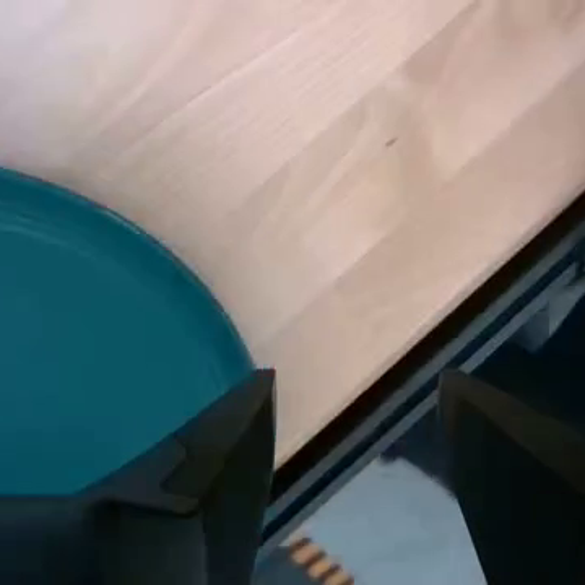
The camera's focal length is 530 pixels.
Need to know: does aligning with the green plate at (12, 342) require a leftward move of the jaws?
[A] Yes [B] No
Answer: A
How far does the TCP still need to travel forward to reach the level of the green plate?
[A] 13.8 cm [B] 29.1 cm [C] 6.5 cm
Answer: C
